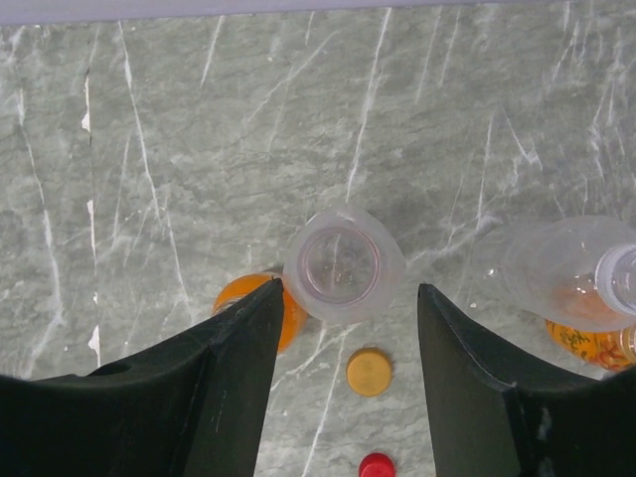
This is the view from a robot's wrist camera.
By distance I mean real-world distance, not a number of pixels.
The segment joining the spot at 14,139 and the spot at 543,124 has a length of 47.2 cm.
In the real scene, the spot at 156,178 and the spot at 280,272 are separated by 13.8 cm, point to point.
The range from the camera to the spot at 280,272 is 38.7 cm.
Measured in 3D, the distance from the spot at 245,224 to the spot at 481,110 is 23.2 cm.
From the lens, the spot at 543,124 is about 36.4 cm away.
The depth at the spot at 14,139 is 41.1 cm.
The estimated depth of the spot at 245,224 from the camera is 39.0 cm.
